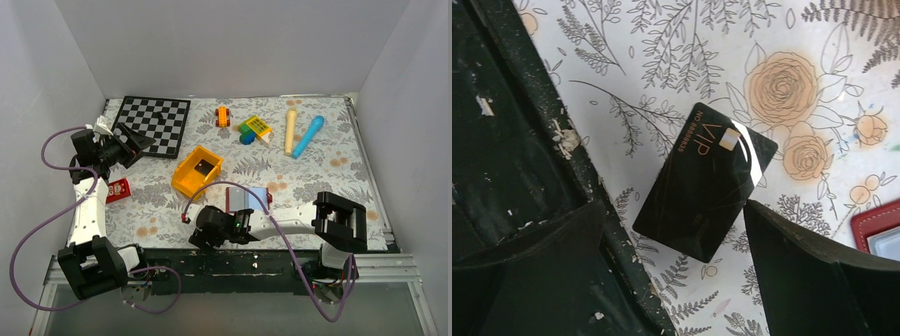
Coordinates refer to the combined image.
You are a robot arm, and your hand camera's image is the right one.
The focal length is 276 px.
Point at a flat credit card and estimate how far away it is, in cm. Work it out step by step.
Location: (708, 182)
Endpoints: (672, 248), (738, 123)
Size in pixels = sqrt((738 - 672)**2 + (248 - 123)**2) = 141 px
Actual size ~ 8.5 cm
Depth = focal length * actual size / size in pixels = 276 * 8.5 / 141 = 16.6 cm
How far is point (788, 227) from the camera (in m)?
0.103
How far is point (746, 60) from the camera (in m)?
0.146
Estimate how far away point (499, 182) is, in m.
0.164
